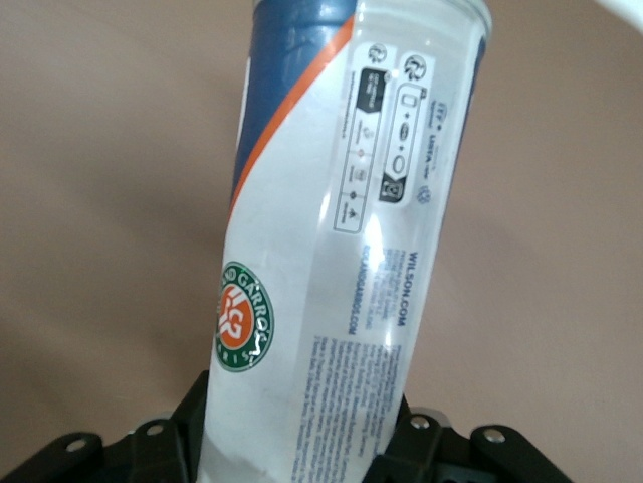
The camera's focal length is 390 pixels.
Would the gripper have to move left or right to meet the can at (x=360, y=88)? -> Right.
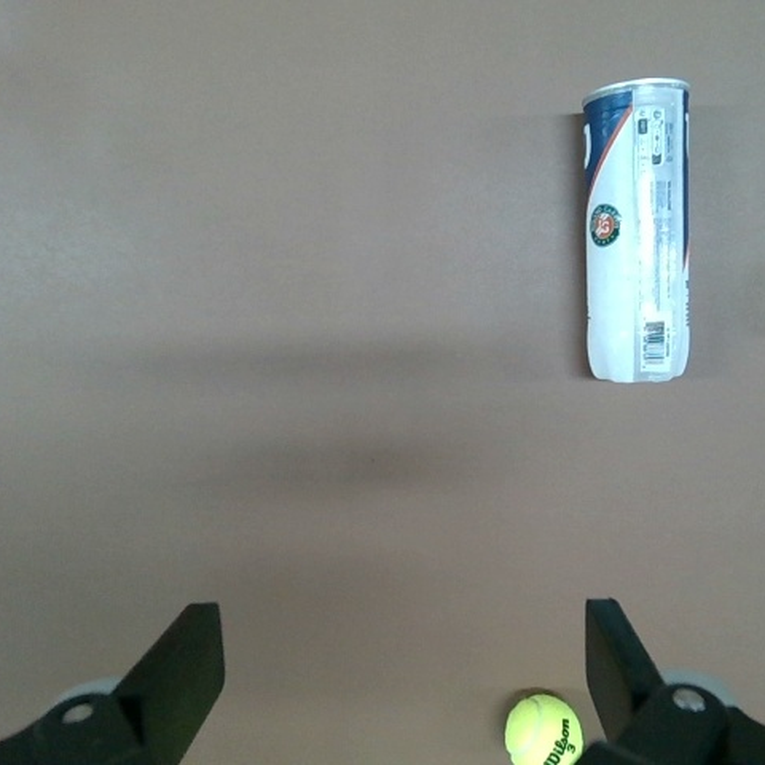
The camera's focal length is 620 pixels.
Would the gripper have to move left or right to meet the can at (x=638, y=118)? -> Right.
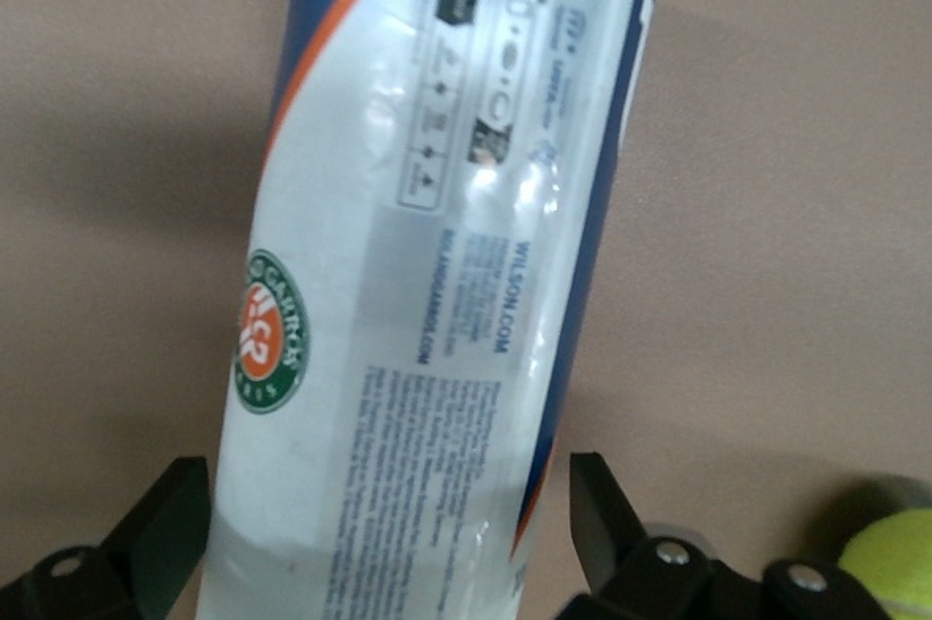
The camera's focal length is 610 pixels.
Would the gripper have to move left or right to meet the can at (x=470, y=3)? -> Right.
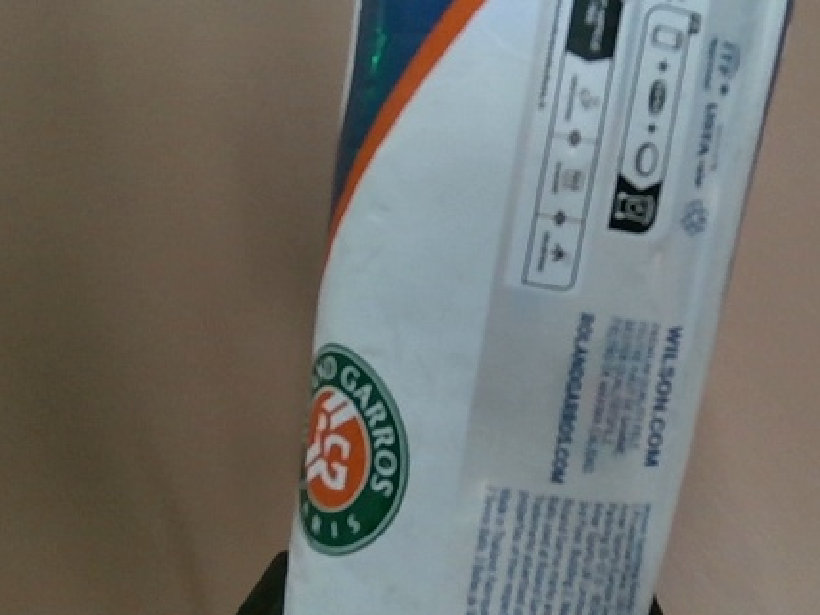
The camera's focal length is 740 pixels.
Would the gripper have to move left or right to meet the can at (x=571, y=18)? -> Right.
